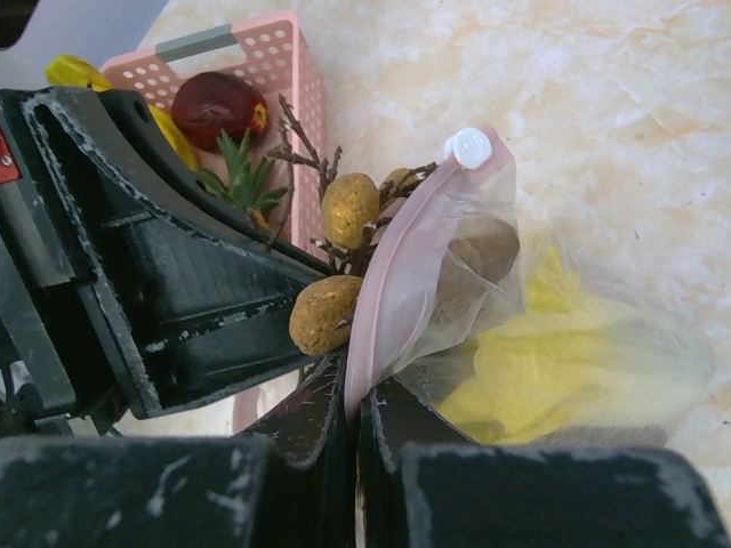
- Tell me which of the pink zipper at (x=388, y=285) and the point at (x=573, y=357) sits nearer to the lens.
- The pink zipper at (x=388, y=285)
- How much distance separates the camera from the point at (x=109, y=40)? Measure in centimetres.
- 61.7 centimetres
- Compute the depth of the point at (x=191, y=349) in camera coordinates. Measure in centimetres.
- 15.6 centimetres
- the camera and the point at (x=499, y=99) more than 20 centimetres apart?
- Yep
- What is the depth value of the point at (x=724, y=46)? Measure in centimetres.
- 38.8 centimetres
